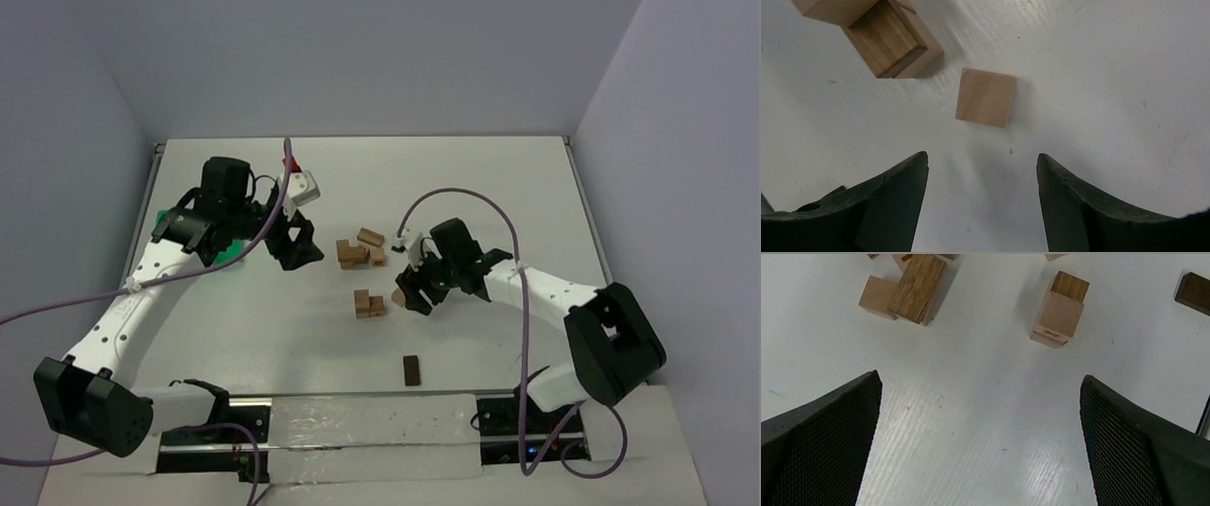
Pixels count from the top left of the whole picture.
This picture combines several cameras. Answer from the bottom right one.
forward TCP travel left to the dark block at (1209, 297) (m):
0.196
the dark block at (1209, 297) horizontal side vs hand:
right
